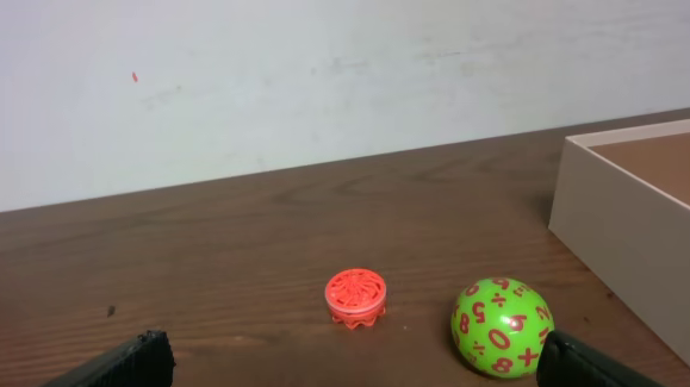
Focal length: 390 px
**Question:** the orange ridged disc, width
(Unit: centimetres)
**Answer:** 4.9 cm

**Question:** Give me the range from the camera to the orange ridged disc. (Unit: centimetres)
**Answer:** 31.6 cm

